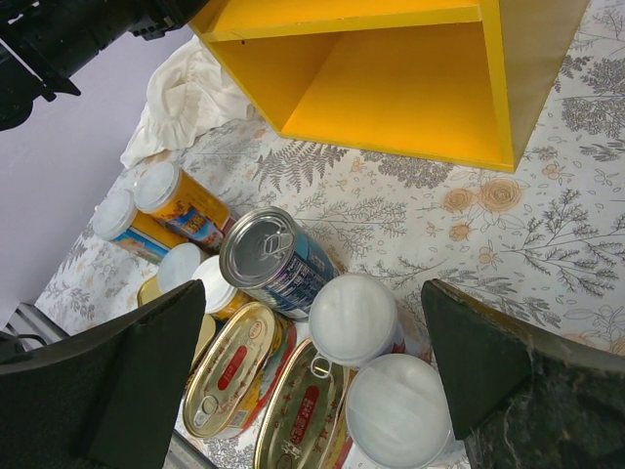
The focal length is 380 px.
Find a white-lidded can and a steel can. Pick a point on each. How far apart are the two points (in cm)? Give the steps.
White-lidded can: at (354, 326), depth ≈ 26.4 cm
Steel can: at (270, 259), depth ≈ 34.6 cm
Gap across the image ≈ 8.0 cm
Depth gap = 34.6 - 26.4 = 8.2 cm
Straight-line distance = √(gap across the image² + depth gap²) = √(8.0² + 8.2²) = 11.5 cm
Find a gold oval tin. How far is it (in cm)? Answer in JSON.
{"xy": [303, 435], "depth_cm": 32.9}
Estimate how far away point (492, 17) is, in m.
0.25
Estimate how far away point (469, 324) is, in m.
0.10
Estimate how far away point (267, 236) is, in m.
0.36
